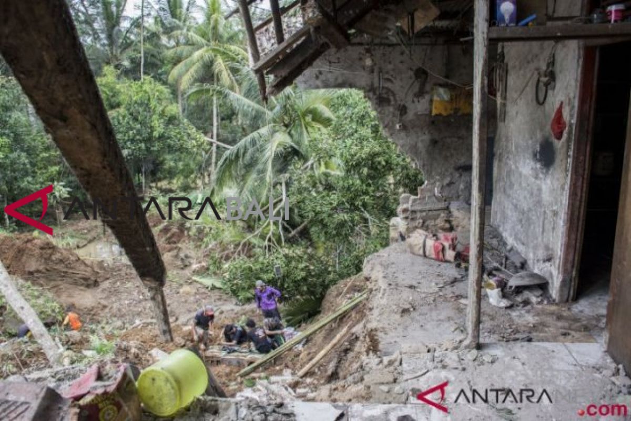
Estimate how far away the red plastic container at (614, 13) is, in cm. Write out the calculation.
Edge pixels: (615, 3), (615, 22)
True span ≈ 15.7 cm
Apparent span = 22 − 3 = 19 px
Focal length ≈ 450 px
Distance = focal length × true span ÷ apparent span = 450 × 15.7 ÷ 19 = 371.8 cm
